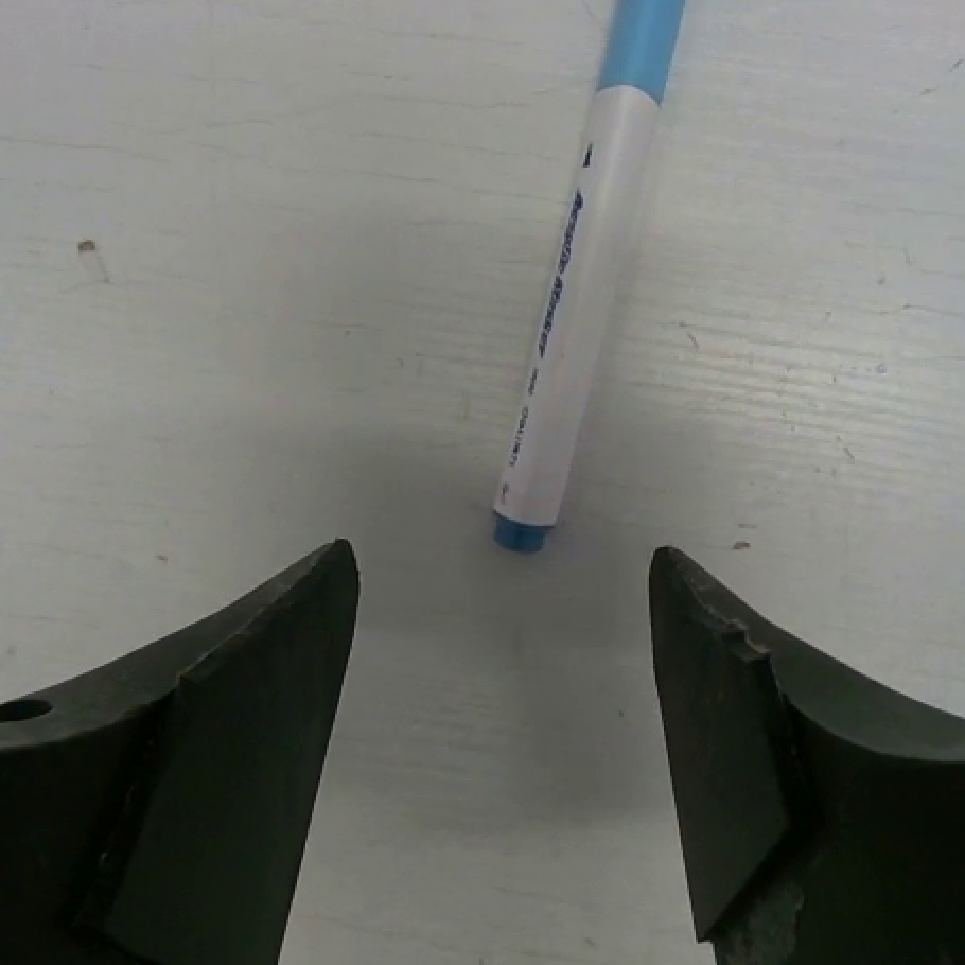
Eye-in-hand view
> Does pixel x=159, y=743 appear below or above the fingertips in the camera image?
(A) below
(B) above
(A) below
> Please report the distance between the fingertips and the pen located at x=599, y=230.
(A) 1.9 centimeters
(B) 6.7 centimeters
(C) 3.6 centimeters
(B) 6.7 centimeters
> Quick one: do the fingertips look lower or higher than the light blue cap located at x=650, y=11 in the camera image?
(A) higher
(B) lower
(B) lower
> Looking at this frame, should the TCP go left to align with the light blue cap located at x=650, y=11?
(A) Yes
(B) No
(B) No
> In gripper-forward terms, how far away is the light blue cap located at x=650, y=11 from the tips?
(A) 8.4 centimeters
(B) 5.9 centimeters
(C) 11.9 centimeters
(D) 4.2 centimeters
(A) 8.4 centimeters
